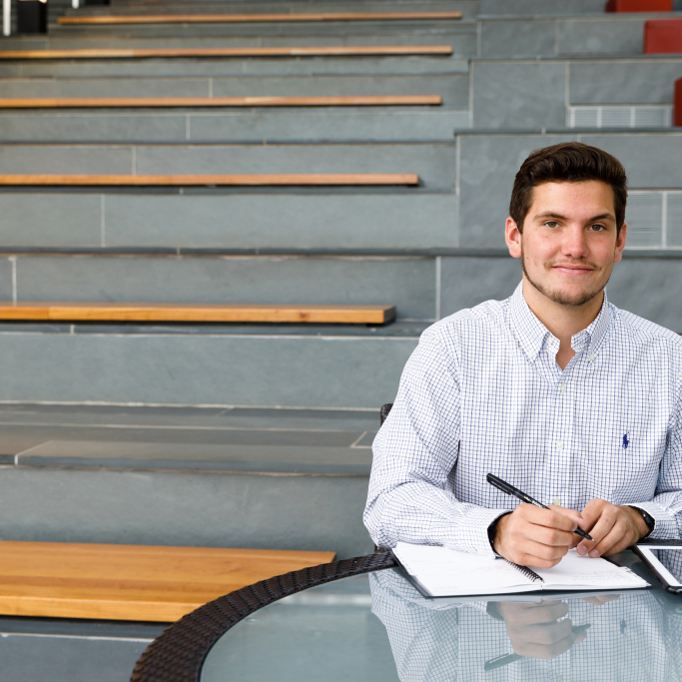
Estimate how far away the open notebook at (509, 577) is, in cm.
91.7
